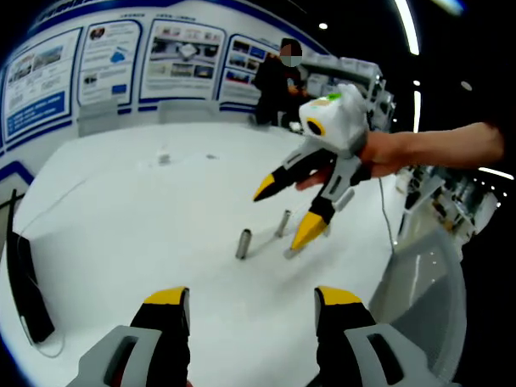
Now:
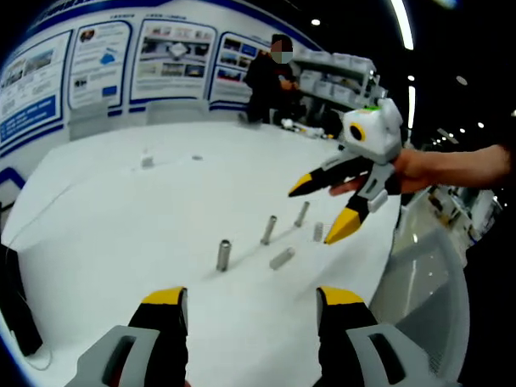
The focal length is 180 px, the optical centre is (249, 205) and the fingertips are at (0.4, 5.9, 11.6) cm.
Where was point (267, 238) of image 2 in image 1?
[281, 231]
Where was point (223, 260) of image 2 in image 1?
[243, 248]
